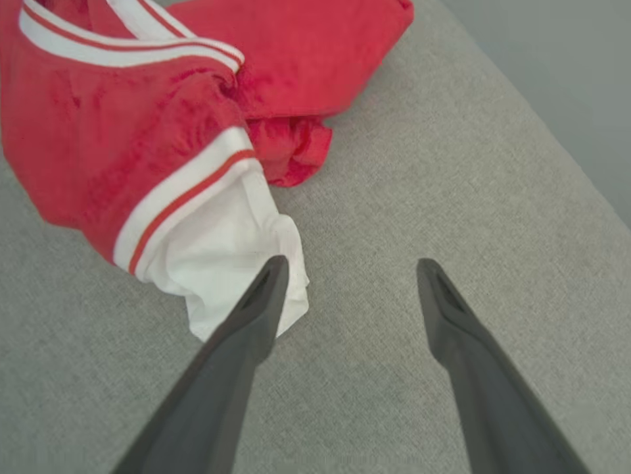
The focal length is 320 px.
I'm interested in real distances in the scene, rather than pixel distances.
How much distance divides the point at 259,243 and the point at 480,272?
154 millimetres

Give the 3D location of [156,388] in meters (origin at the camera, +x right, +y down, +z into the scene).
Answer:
(-0.088, 0.084, 0.184)

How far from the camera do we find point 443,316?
0.080 metres

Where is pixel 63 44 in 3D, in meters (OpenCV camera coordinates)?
(-0.121, -0.092, 0.157)

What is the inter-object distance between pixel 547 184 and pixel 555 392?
154mm

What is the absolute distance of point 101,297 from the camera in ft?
0.620

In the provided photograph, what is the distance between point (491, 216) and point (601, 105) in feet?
1.010

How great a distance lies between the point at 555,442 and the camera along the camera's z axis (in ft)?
0.172

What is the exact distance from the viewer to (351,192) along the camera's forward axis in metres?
0.210

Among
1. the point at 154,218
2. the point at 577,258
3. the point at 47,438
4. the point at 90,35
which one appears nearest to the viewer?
the point at 154,218

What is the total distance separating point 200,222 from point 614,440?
308 mm

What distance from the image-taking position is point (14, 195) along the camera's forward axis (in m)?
0.195

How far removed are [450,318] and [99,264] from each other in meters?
0.193

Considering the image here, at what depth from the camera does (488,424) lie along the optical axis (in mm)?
59

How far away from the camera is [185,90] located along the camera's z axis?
5.49 inches

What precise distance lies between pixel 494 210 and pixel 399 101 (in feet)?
0.346

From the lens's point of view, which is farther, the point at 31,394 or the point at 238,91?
the point at 31,394

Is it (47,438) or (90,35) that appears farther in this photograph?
(47,438)

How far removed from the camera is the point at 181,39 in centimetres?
15.6

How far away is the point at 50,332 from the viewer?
18.6cm

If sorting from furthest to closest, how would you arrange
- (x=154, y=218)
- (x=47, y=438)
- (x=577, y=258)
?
(x=577, y=258) > (x=47, y=438) > (x=154, y=218)

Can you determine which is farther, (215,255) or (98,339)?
(98,339)

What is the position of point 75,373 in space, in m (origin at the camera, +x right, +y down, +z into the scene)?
(-0.133, 0.076, 0.183)
